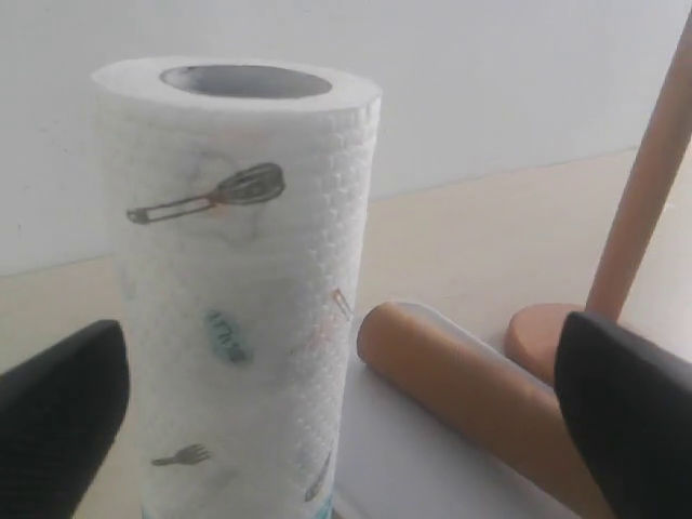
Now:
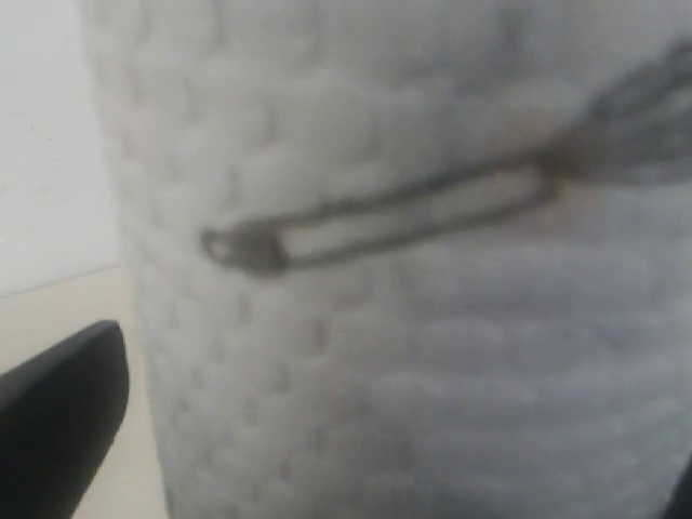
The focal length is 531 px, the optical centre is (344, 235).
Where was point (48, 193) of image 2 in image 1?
[64, 194]
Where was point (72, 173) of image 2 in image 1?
[85, 180]
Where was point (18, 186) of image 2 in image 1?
[42, 188]
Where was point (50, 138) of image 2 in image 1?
[69, 152]
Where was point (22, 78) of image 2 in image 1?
[51, 105]
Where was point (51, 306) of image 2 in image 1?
[61, 285]
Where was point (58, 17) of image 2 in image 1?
[82, 60]
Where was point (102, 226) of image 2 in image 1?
[106, 223]
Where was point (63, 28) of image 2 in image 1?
[85, 68]
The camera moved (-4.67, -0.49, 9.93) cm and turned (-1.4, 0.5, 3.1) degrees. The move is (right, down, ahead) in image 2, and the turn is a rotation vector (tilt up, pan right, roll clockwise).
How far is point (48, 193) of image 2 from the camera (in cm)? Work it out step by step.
Same point in image 1: (64, 194)
Lens distortion: small
With the camera's turn undone = (64, 194) rotated by (1.4, -0.5, -3.1) degrees = (55, 196)
Disparity in x = 55 − 48 = 7 px, too small to triangulate
Depth by eye ≈ 40.3 cm
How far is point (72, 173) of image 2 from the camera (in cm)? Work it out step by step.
Same point in image 1: (85, 180)
Lens distortion: small
With the camera's turn undone = (85, 180) rotated by (1.4, -0.5, -3.1) degrees = (76, 181)
Disparity in y = 181 − 173 = 8 px, too small to triangulate
Depth by eye ≈ 40.8 cm
